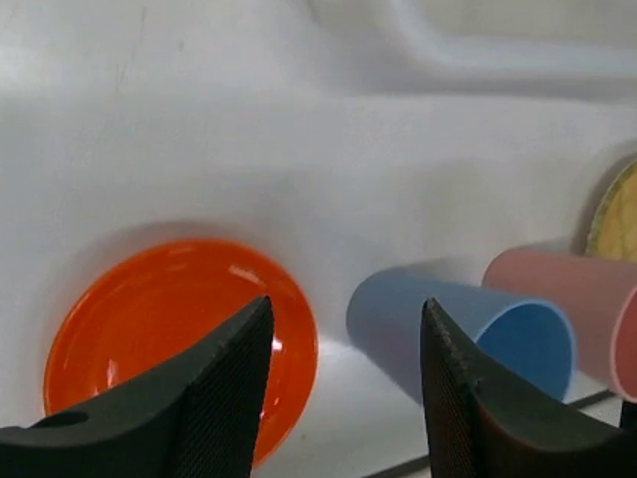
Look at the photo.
Q: Using pixel coordinates with the origin at the top-left corner, does the pink-red cup @ column 595, row 310 have a larger x value than the blue cup @ column 455, row 298?
A: yes
Q: Suppose the image is rotated so its right edge becomes the top edge. Would the blue cup @ column 455, row 298 be above or below the pink-red cup @ column 595, row 310?
A: below
Q: Say the orange plate @ column 170, row 333 is blown leftward. Does it drift toward the edge or the middle of the image?
A: the edge
